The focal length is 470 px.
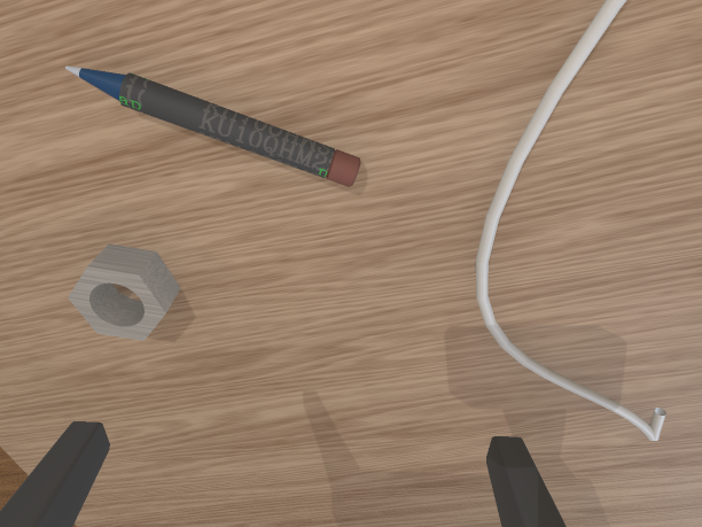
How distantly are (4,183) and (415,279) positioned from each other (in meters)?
0.189

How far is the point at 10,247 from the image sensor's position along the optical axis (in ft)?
0.730

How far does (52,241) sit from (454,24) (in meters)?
0.200

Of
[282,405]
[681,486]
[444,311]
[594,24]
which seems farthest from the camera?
[681,486]

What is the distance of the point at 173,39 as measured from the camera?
0.565 feet

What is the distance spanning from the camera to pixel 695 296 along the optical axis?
0.737ft

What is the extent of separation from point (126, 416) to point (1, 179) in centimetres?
15.3

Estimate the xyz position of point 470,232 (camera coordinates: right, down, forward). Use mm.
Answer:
(53, -14, 210)

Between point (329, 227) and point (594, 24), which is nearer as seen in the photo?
point (594, 24)

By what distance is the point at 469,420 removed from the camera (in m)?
0.276

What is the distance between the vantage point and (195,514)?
339 mm

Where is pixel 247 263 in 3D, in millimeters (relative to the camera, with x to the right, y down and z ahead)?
(-49, 0, 223)

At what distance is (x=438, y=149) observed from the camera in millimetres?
191

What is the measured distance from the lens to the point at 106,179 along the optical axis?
203mm

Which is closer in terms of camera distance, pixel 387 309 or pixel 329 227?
pixel 329 227

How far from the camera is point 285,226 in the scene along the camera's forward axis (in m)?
0.212

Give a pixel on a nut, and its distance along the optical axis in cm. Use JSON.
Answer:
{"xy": [115, 304], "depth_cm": 22.8}

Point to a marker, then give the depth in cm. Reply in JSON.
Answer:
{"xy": [224, 124], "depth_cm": 17.6}

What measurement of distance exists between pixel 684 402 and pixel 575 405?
58 millimetres
